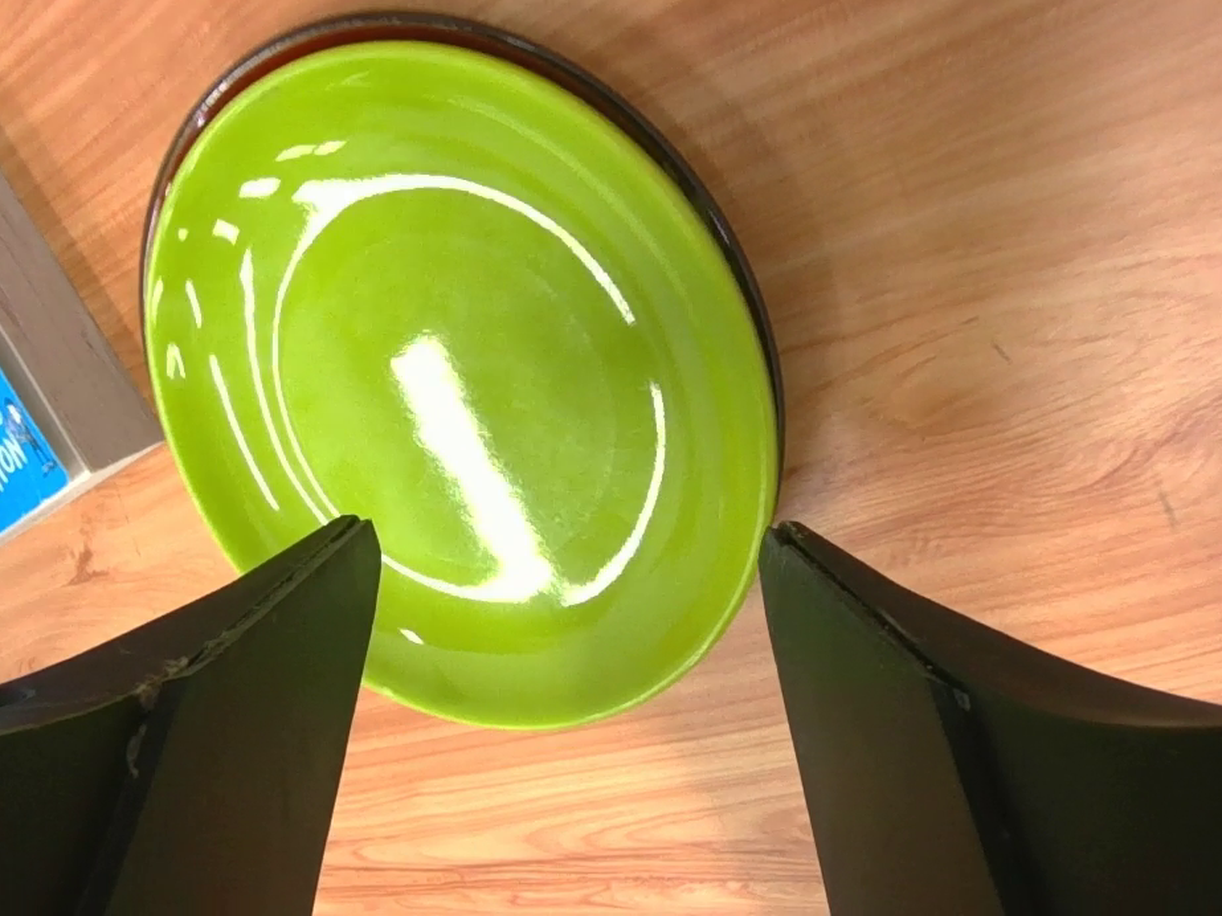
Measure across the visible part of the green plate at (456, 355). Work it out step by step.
Real span: about 14.6 cm
Opposite edges: (196, 135), (729, 620)
Span in the image = sqrt((729 - 196)^2 + (620 - 135)^2) = 721 px
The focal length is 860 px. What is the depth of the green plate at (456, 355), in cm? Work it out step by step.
Distance = focal length * real span / span in the image = 860 * 14.6 / 721 = 17.4 cm
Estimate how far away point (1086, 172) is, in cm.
13.9
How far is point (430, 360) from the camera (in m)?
0.189
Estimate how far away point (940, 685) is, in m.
0.077
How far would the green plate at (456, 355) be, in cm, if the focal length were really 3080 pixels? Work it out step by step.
Distance = focal length * real span / span in the image = 3080 * 14.6 / 721 = 62.4 cm
